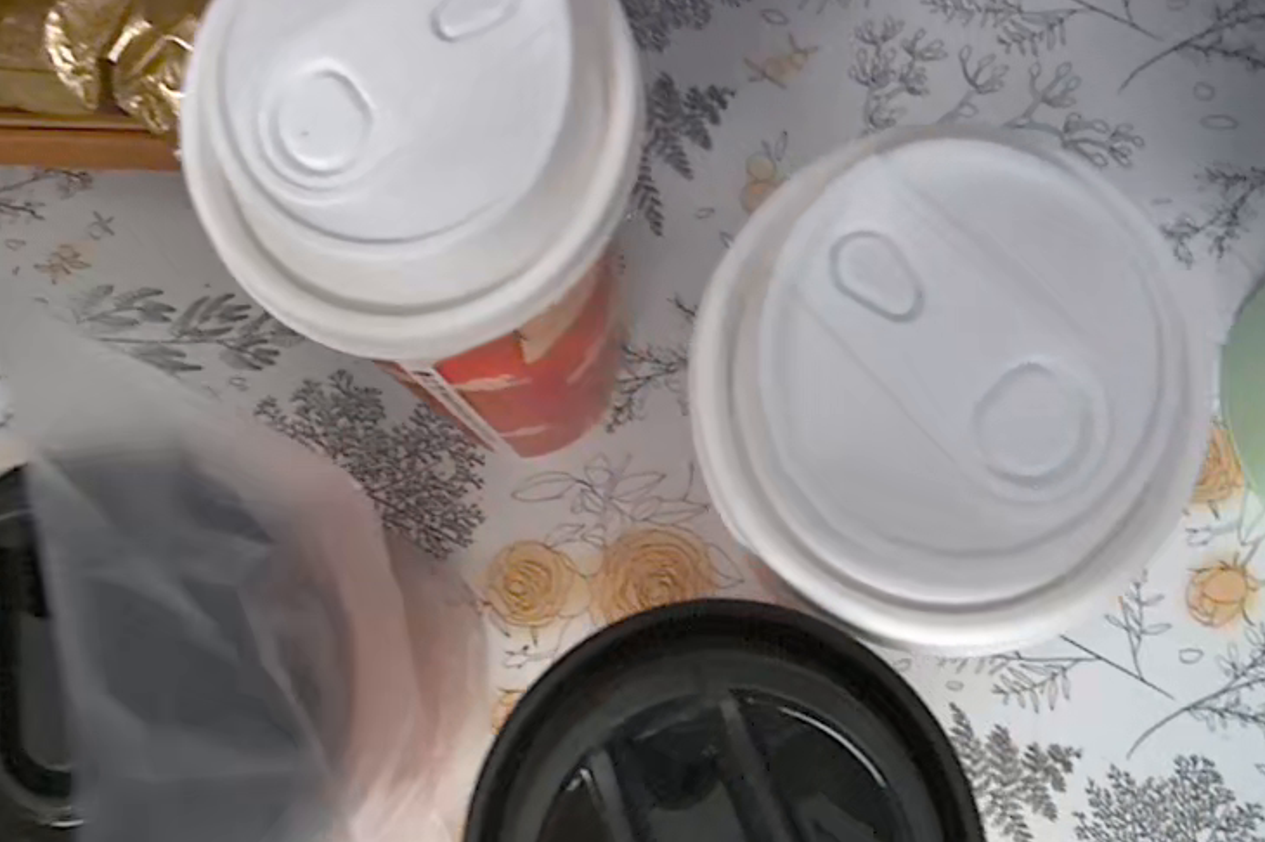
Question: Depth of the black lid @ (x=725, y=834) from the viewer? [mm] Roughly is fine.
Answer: 185

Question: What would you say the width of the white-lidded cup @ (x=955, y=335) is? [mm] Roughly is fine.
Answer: 89

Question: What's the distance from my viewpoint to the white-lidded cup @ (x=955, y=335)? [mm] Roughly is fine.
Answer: 197

